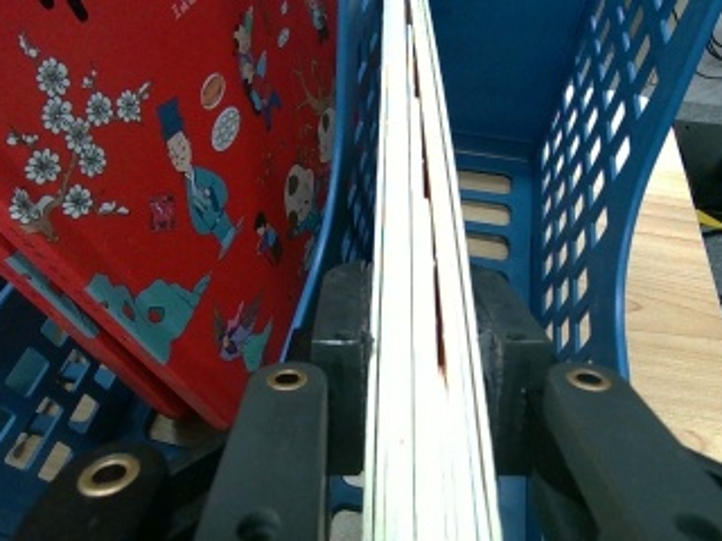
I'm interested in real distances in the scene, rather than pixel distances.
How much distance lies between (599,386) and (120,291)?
0.344ft

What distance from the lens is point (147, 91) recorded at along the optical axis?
0.118 m

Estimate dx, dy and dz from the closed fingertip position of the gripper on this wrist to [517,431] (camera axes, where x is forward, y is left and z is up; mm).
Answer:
(-35, -15, -19)

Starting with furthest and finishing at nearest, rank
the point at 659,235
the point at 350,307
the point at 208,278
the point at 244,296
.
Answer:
the point at 659,235
the point at 244,296
the point at 208,278
the point at 350,307

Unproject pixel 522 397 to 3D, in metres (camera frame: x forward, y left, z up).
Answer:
(0.076, -0.025, -0.020)

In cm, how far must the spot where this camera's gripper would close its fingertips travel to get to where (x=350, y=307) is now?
2.8

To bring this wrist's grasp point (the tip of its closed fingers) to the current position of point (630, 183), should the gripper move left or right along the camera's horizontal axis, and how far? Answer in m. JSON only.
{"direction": "right", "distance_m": 0.064}

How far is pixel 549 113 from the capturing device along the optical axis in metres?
0.258

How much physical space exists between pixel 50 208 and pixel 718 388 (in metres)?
0.253

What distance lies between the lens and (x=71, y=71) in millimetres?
99

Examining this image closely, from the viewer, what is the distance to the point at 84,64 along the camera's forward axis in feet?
0.332

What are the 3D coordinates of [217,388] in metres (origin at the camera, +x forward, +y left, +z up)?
(0.163, 0.047, -0.039)

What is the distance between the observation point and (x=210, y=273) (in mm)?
151

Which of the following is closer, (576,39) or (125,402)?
(125,402)

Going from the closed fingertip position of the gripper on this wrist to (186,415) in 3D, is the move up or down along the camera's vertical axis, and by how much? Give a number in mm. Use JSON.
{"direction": "down", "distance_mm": 51}

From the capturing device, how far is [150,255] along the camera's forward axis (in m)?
0.126

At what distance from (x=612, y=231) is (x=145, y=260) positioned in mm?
129

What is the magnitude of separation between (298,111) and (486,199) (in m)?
0.124

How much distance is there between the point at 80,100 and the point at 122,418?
141mm

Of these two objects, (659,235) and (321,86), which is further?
(659,235)

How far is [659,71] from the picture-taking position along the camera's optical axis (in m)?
0.126

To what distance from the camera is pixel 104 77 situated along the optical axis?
0.106 meters

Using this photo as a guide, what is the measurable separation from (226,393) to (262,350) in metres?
0.024

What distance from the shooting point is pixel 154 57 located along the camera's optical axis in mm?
119

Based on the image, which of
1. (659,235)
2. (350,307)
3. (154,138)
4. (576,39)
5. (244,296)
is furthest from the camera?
(659,235)

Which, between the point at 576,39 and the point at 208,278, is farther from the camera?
the point at 576,39

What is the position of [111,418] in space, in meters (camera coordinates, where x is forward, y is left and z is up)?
(0.191, 0.097, -0.058)
